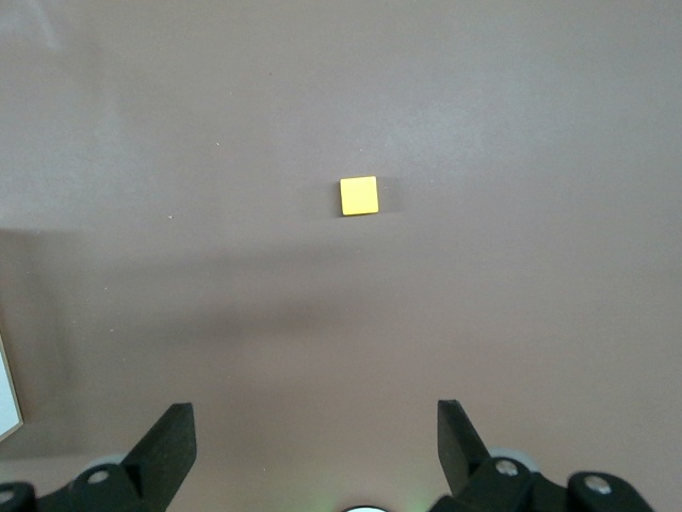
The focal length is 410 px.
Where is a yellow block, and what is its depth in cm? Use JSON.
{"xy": [358, 191], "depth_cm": 58.2}
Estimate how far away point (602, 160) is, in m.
0.593
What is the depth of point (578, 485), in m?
0.096
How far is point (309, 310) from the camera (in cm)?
65.8
